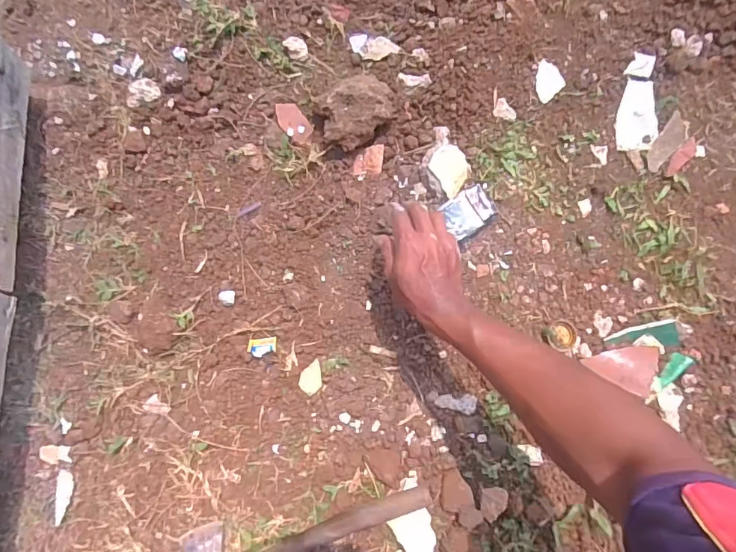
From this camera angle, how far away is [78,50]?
0.66m

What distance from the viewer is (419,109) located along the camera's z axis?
2.228 ft

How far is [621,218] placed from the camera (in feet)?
2.15

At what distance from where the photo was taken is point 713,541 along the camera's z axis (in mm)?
215

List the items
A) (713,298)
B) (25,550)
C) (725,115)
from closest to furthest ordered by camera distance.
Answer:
(25,550), (713,298), (725,115)

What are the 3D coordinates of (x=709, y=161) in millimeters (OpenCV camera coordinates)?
(489, -164, 673)

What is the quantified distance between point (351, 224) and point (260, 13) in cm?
34.7

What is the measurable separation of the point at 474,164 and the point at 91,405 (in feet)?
1.96

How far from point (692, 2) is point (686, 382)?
0.57 metres

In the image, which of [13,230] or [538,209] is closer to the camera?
[13,230]

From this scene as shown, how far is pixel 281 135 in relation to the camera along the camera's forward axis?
0.67 metres

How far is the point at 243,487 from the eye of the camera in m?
0.57

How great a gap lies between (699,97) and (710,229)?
203 mm

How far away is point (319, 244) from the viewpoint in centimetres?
65.4

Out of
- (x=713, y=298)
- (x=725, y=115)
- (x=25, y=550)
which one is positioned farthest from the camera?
(x=725, y=115)

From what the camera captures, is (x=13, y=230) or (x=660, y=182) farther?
(x=660, y=182)

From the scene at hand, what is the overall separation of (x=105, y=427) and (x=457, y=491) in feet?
1.46

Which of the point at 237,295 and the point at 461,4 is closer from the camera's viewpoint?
the point at 237,295

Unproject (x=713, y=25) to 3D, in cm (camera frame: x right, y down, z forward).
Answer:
(52.0, -37.8, 70.7)

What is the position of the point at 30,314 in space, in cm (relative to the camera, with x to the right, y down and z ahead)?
(-44.5, 5.1, 61.9)

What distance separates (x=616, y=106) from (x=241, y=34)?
0.56 metres

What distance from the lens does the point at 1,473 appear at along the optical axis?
56.8 cm

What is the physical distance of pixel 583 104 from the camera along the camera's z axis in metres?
0.69
